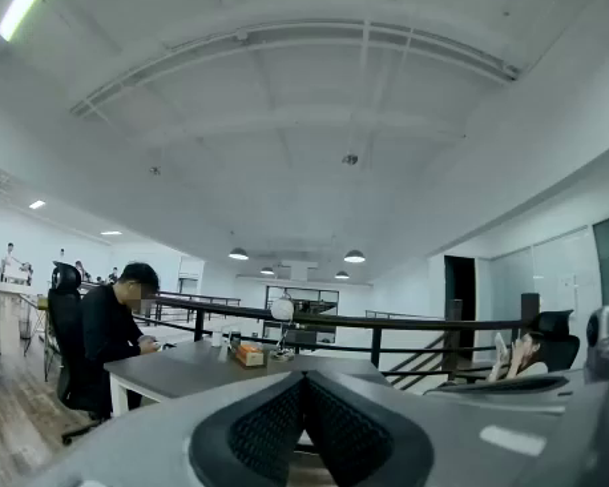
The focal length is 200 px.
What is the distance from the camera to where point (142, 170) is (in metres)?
2.975

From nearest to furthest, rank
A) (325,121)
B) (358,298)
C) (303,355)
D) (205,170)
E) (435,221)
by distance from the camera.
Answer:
1. (303,355)
2. (325,121)
3. (435,221)
4. (205,170)
5. (358,298)

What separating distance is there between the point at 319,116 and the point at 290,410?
329.5cm

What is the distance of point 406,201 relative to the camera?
13.717 feet

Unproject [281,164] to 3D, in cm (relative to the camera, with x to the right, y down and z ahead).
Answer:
(-42.2, -146.1, 364.8)

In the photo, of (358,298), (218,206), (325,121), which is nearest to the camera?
(325,121)

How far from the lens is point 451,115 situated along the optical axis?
2.298 meters

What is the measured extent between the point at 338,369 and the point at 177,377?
2.625 ft

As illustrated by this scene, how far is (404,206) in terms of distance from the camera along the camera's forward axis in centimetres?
434.7

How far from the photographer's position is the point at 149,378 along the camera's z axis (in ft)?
1.762

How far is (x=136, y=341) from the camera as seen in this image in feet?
3.240

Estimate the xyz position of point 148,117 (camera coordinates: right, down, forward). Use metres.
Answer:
(-2.411, -2.068, 2.513)

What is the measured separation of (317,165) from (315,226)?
79.70 inches

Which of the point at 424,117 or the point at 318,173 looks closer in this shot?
the point at 424,117

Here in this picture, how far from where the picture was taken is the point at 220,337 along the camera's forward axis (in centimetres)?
117.4

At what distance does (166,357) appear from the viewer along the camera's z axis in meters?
0.789

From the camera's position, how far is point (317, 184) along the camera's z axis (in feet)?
13.276

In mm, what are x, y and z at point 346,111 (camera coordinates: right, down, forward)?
(574, -1878, 2621)

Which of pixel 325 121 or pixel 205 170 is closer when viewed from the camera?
pixel 325 121

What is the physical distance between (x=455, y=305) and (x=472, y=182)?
1819 mm

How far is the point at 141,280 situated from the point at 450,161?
4.121m

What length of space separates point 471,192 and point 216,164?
13.880 ft
